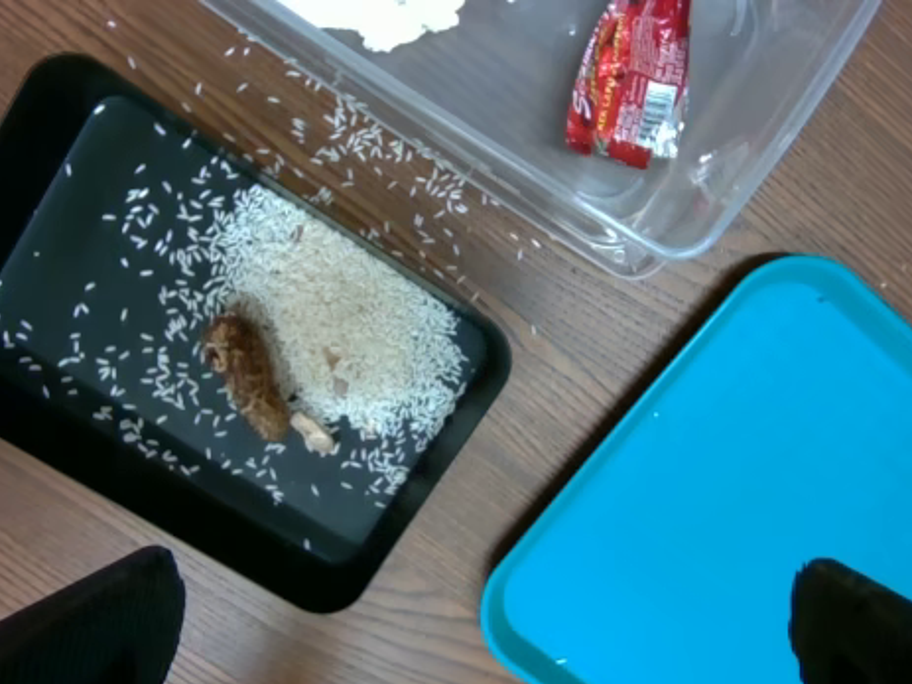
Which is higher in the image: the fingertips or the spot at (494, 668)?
the fingertips
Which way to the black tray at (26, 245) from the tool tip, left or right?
left
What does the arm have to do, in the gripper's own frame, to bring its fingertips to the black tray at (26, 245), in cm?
25.0 left; 2.3 down; 26.0 forward
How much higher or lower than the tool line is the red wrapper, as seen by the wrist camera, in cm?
5.6 up
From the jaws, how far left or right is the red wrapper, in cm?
7.0 right
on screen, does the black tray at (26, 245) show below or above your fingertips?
above
